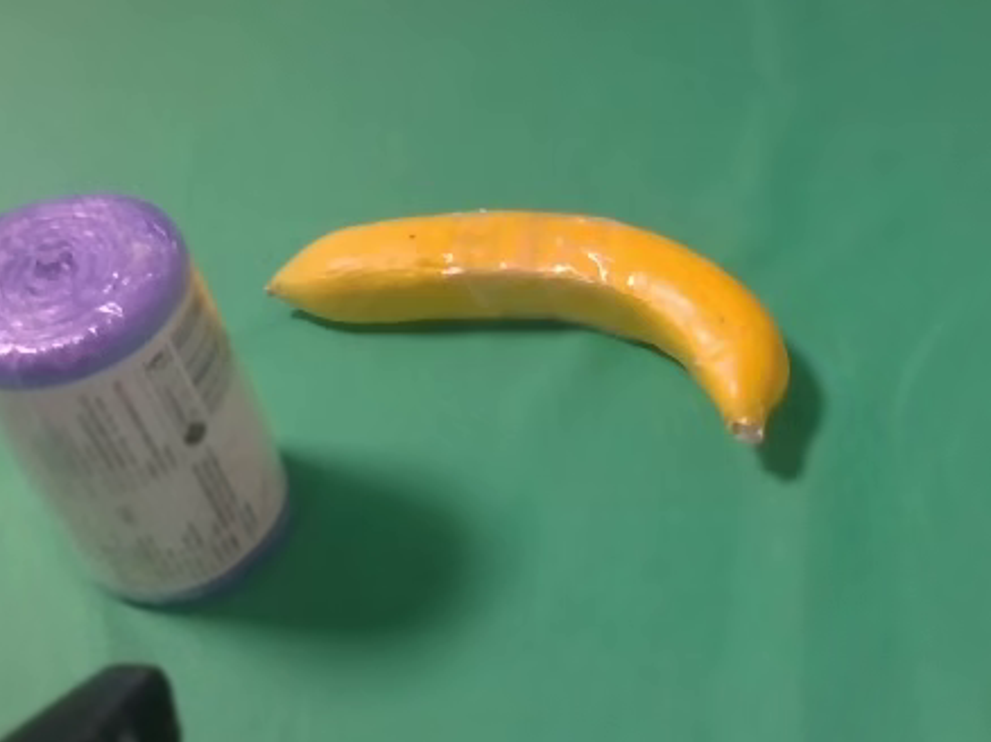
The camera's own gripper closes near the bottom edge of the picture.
Operator: Please estimate how far the banana @ (550, 283) lies ahead of the gripper tips along its pointing axis. Roughly is fine.
Robot: 333 mm
Operator: Align with the can @ (111, 397): left or right?
Robot: left
Operator: aligned with the banana @ (550, 283) within 30 mm? True or false?
Robot: false
Operator: find the forward offset of the can @ (111, 397) from the fingertips along the gripper's axis
Roughly is fine.
Robot: 213 mm
